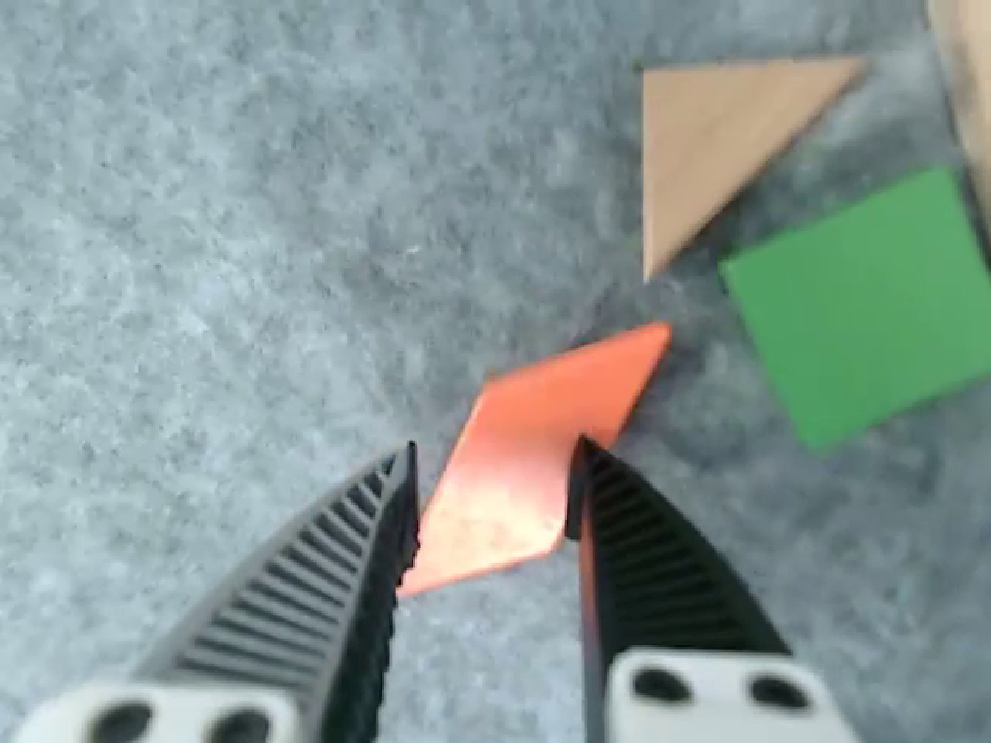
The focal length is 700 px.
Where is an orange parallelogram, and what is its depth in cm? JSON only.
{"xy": [493, 517], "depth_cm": 13.3}
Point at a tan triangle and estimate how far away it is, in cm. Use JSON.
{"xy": [717, 119], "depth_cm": 11.6}
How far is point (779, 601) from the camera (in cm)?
13.9
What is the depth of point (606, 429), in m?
0.128
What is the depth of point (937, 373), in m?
0.117
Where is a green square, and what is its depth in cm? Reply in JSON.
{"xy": [864, 305], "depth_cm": 11.7}
